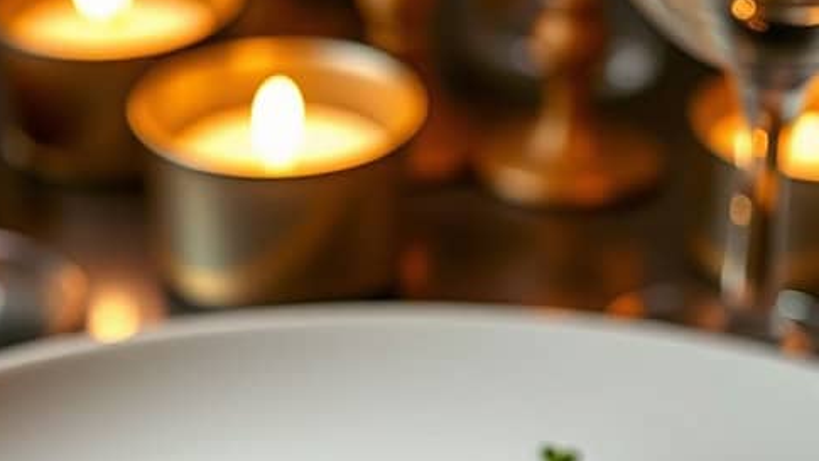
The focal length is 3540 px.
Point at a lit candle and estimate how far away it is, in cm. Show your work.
Location: (279, 137)
Opposite edges: (174, 141), (385, 132)
Size in pixels = sqrt((385 - 174)^2 + (141 - 132)^2) = 211 px
True size: about 4.9 cm
Distance = focal length * true size / size in pixels = 3540 * 4.9 / 211 = 82.2 cm
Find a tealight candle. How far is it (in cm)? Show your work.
Location: (277, 168)
Opposite edges: (161, 247), (416, 78)
Size in pixels = sqrt((416 - 161)^2 + (247 - 78)^2) = 306 px
True size: about 7.0 cm
Distance = focal length * true size / size in pixels = 3540 * 7.0 / 306 = 81.0 cm
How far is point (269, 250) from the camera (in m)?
0.791
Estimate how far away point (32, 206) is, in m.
0.877
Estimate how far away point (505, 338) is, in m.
0.727
